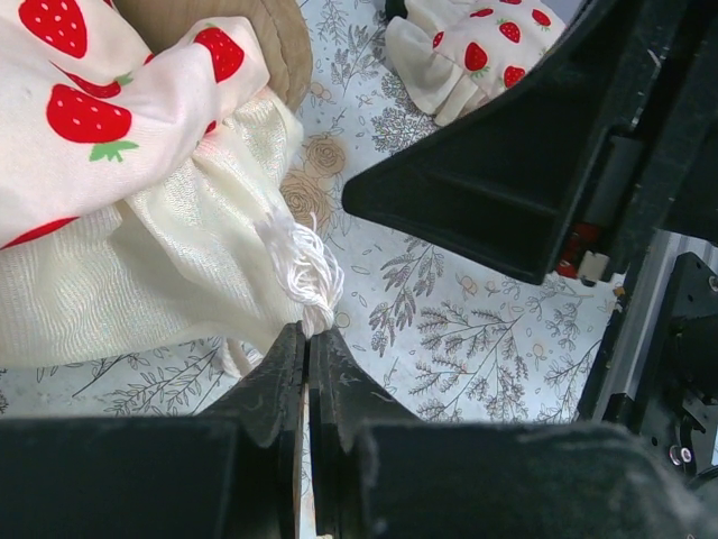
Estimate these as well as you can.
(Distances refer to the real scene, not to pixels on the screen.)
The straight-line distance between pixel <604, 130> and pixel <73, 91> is 13.7 cm.
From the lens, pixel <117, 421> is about 3.2 cm away.
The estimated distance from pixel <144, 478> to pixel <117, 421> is 0.5 cm.
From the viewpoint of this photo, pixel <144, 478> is 2.9 cm away.
